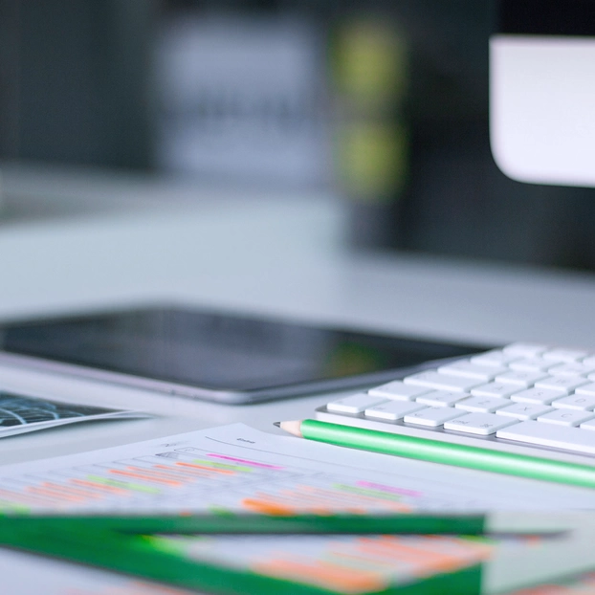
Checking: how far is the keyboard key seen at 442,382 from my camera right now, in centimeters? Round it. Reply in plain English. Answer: Relative to the camera, the keyboard key seen at 442,382 sits at a depth of 55 cm.
